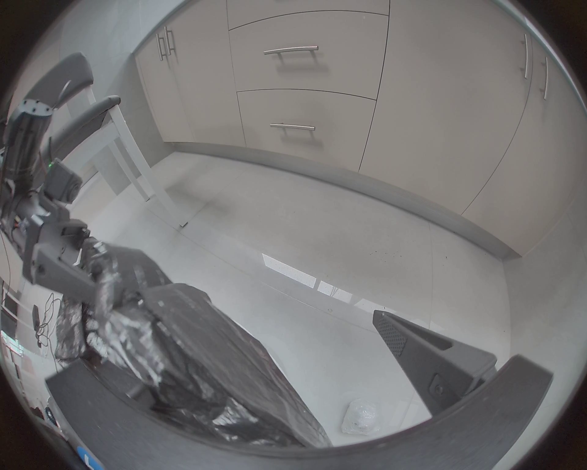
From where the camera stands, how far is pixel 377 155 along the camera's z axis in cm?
39.7

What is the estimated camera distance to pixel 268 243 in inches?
17.58

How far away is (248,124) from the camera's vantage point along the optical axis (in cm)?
50.2

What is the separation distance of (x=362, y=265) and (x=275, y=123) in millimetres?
501

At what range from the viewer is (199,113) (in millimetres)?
537

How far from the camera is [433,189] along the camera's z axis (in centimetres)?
36.9

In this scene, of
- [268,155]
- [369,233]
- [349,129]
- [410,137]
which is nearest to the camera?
[410,137]

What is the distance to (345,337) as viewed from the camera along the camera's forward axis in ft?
0.984

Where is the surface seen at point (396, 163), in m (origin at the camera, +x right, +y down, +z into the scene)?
(0.298, -0.207, 0.383)

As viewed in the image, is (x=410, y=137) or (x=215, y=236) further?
(x=215, y=236)

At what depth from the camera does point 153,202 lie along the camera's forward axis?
0.583 m

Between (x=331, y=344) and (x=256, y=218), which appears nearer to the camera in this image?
(x=331, y=344)

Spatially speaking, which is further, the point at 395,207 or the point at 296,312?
the point at 395,207

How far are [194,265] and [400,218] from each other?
68.8cm

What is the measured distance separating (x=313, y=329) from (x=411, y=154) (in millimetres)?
508

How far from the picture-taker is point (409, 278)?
1.216 feet

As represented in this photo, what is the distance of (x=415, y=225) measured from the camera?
0.481 m

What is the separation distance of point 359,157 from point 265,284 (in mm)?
447

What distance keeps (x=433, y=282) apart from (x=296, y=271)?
1.320 ft

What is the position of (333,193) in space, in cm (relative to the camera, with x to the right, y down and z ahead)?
(15.2, -15.7, 57.2)

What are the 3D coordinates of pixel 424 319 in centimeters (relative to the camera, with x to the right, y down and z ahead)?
(33.3, 21.2, 30.2)

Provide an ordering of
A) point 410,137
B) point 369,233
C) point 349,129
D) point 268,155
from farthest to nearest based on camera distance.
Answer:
point 268,155 > point 369,233 > point 349,129 > point 410,137

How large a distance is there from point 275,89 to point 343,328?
2.183ft
